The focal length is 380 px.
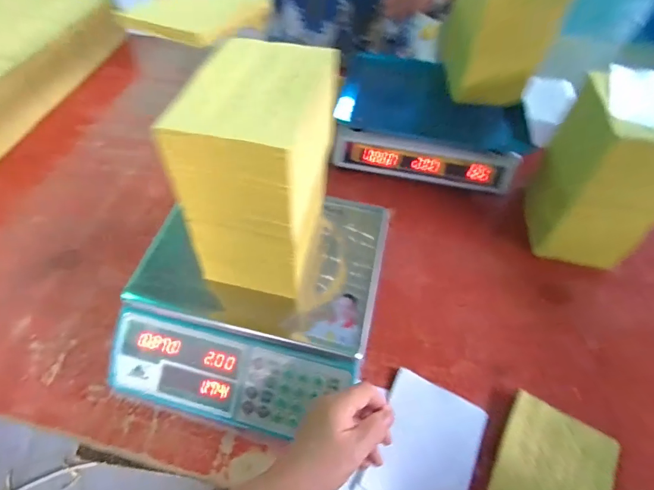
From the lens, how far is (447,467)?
44.9cm

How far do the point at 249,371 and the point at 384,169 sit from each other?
16.80 inches

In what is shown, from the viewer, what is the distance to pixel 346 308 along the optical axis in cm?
45.0

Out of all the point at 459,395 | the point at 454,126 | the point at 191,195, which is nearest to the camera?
the point at 191,195

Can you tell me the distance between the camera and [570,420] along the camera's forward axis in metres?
0.474

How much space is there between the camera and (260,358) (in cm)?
43.8

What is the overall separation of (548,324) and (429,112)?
1.338 feet

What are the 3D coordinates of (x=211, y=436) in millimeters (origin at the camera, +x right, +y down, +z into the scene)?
(-143, 237, 458)

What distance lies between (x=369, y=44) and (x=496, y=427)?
2.495 feet

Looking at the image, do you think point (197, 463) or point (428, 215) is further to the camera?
point (428, 215)

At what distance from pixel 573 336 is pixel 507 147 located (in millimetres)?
316

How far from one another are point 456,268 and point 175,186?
0.432m

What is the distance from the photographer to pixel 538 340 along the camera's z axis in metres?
0.536

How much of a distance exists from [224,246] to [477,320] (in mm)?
373

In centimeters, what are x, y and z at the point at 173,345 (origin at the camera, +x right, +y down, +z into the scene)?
(-18.7, 12.2, 44.8)

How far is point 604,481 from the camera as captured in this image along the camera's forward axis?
1.437ft

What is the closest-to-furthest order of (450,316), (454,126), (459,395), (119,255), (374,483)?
(374,483)
(459,395)
(450,316)
(119,255)
(454,126)

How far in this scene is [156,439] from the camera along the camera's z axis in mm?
446

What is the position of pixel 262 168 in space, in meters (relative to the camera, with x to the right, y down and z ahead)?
(-0.052, -0.062, 0.302)

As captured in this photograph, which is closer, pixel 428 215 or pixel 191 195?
pixel 191 195

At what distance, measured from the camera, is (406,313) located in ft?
1.811

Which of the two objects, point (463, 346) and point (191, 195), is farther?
point (463, 346)

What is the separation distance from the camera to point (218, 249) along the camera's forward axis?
411 millimetres
